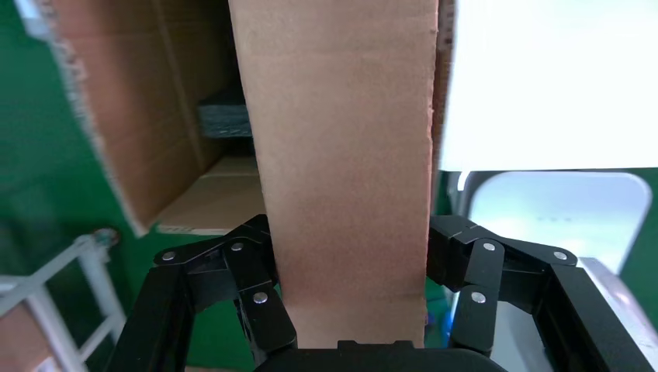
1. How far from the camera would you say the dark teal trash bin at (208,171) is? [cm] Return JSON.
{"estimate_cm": null}
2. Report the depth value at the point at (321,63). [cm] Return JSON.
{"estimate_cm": 9.7}
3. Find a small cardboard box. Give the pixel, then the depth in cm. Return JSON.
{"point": [341, 170], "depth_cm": 10.8}
